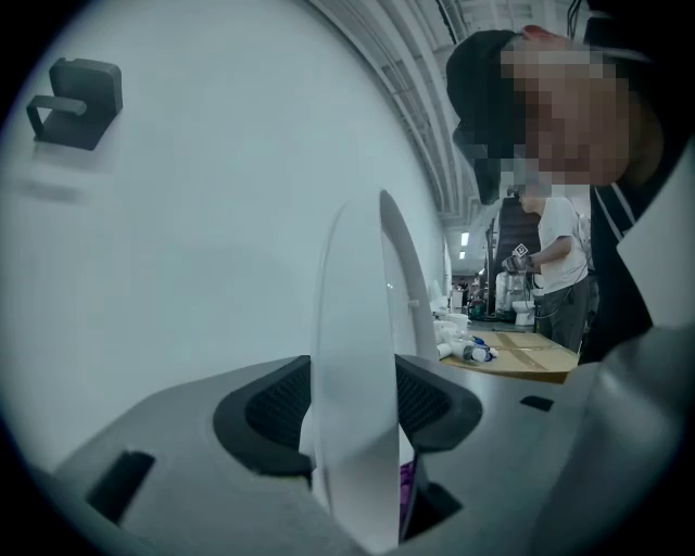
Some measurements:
What's the camera depth reading for the spot at pixel [345, 267]? Give it in mm.
96

What distance separates the spot at pixel [376, 356] from the camera? Give it in mm.
78

Let me know the depth of the spot at pixel [420, 276]. Give it in mm.
295

Estimate depth: the spot at pixel [251, 315]. Give it in mm.
283

